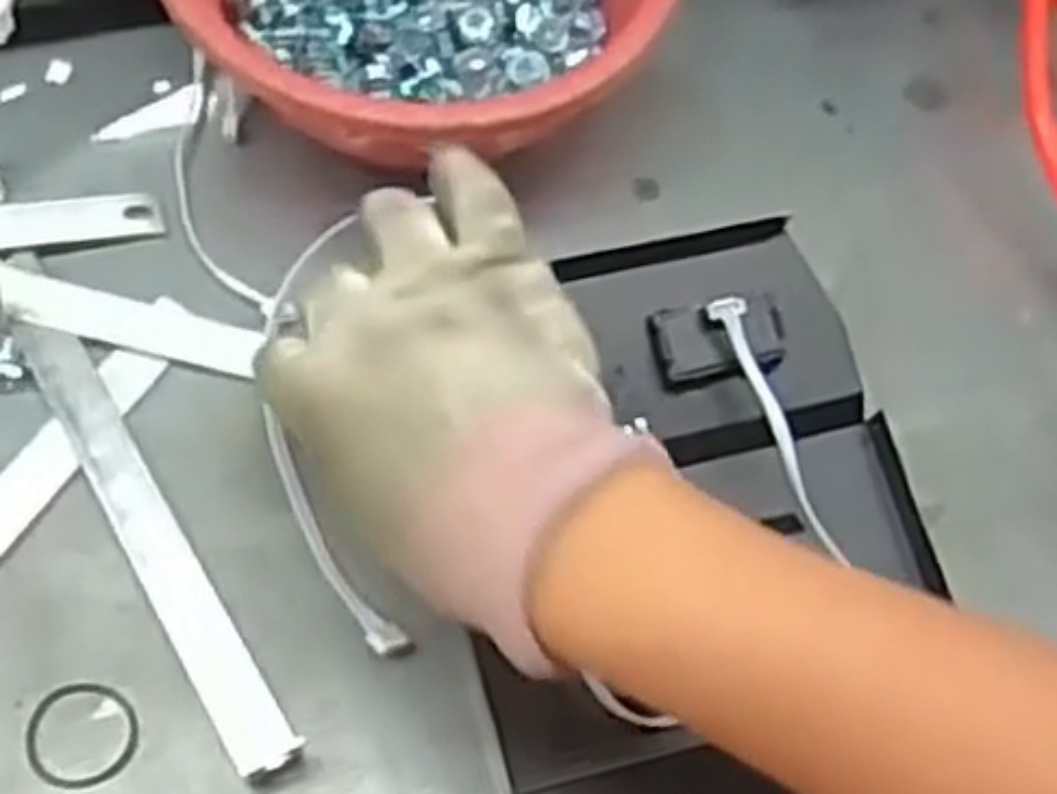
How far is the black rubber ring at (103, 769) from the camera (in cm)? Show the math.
Endpoints: (23, 736), (141, 736)
True size ≈ 3.4 cm
Size in the image = 141 − 23 = 118 px
Focal length ≈ 1410 px
Depth = focal length × true size ÷ size in the image = 1410 × 3.4 ÷ 118 = 40.6 cm
